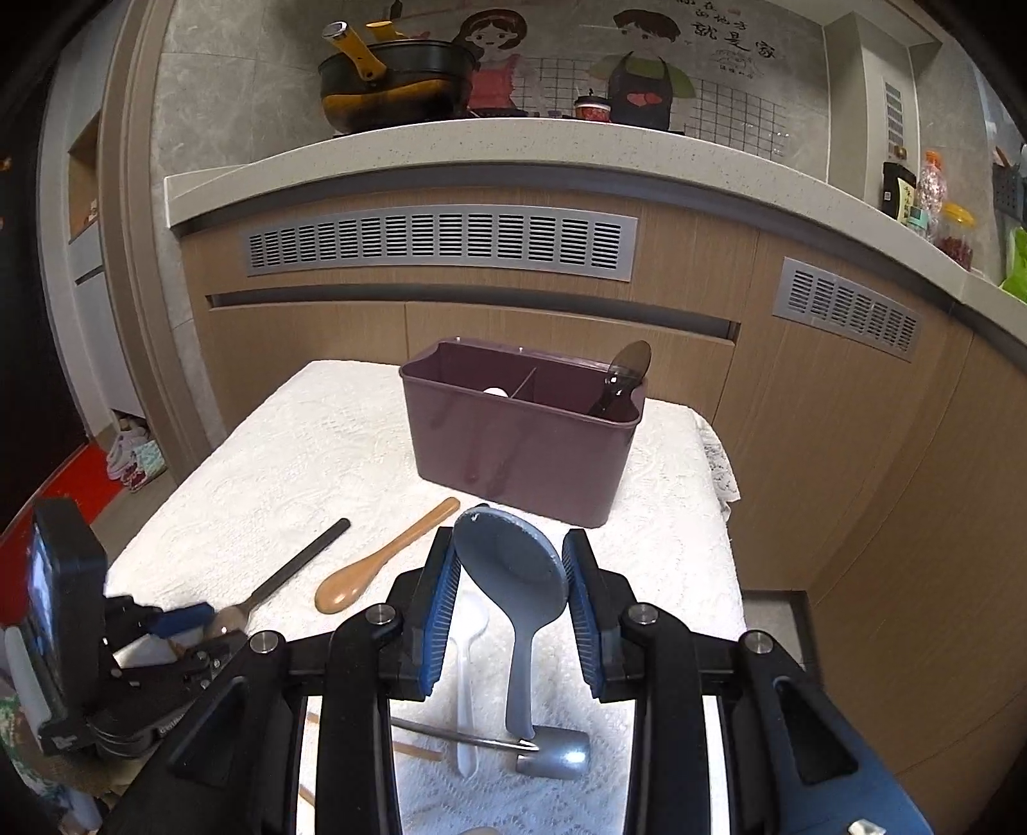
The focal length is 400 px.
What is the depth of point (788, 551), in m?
0.618
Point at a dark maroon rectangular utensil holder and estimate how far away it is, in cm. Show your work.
Pixel: (529, 450)
Endpoints: (404, 390), (627, 455)
Size in pixels = sqrt((627 - 404)^2 + (455 - 390)^2) = 232 px
Real size: about 17.7 cm
Distance = focal length * real size / size in pixels = 400 * 17.7 / 232 = 30.5 cm
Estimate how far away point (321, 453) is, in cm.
37.8
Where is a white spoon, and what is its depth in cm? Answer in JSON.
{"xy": [468, 624], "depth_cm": 24.1}
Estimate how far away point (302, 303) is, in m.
0.534
